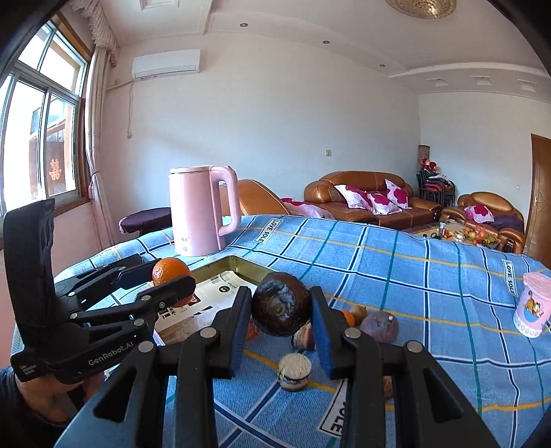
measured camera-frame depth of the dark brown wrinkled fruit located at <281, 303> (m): 0.11
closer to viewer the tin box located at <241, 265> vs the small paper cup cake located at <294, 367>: small paper cup cake
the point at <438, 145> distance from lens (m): 3.01
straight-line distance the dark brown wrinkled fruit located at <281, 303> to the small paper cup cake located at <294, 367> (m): 0.12
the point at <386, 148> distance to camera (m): 3.07
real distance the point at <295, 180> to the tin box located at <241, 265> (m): 2.41
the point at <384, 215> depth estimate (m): 2.25
